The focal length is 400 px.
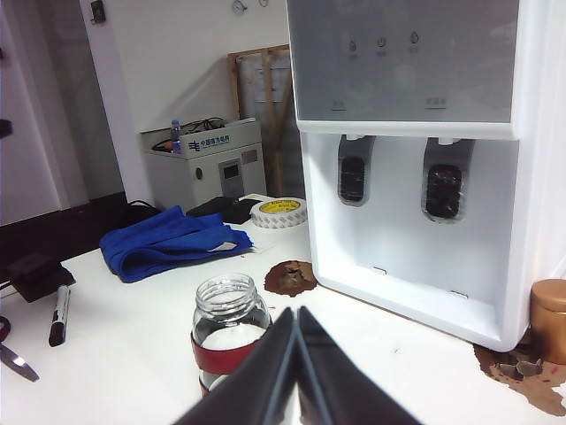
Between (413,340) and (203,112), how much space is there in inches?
78.59

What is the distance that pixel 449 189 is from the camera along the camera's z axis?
0.353 meters

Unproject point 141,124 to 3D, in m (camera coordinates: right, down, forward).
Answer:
(-0.728, -0.436, 2.014)

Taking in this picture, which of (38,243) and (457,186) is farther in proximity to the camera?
(38,243)

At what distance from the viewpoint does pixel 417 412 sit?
321 mm

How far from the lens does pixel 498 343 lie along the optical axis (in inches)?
14.39

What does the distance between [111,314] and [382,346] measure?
339mm

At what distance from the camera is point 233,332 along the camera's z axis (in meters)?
0.282

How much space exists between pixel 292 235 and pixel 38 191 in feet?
10.709

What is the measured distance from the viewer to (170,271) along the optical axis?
2.009 feet

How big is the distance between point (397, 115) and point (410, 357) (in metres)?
0.223

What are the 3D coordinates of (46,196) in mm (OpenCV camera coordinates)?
(-1964, -129, 3289)

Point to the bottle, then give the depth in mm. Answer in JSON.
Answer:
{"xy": [229, 323], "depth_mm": 282}

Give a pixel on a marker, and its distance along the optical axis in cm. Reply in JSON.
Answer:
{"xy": [58, 314], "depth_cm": 50.6}

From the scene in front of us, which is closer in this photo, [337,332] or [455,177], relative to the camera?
[455,177]

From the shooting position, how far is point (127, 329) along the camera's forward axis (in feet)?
1.570

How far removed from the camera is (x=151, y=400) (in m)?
0.367

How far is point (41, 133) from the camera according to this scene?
3.149m

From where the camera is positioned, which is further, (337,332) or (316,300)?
(316,300)

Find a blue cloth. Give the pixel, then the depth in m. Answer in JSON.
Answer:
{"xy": [167, 242], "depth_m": 0.624}
